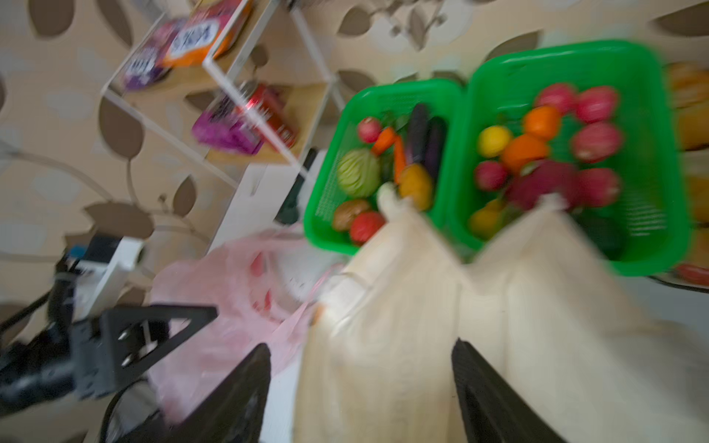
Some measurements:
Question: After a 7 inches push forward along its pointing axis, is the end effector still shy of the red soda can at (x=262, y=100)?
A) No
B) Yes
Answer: B

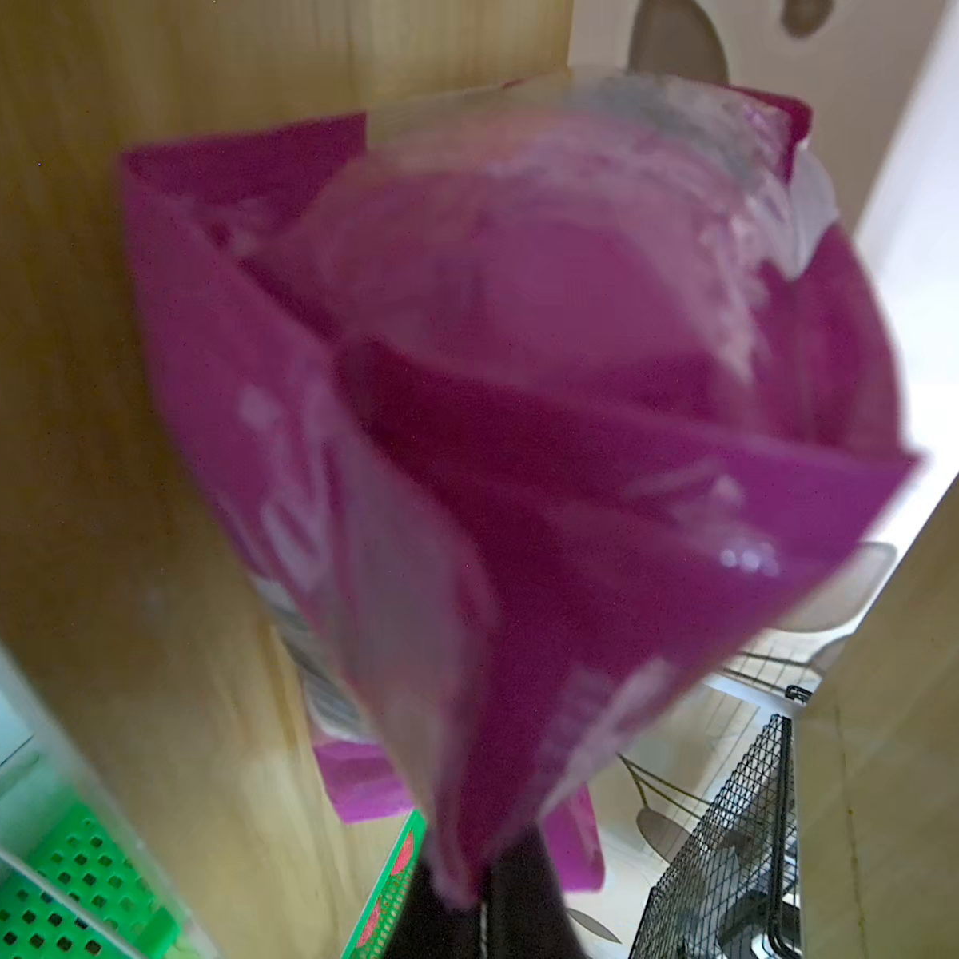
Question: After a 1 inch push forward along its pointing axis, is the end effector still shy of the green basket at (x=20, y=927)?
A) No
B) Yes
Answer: B

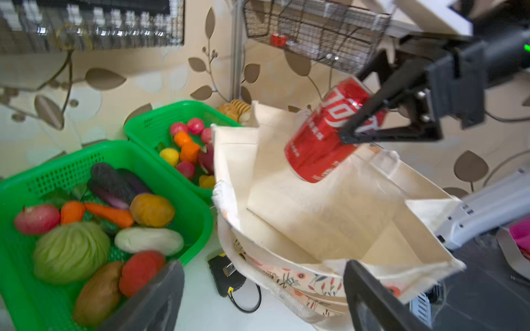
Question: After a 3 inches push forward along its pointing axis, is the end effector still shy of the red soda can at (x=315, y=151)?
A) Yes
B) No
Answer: A

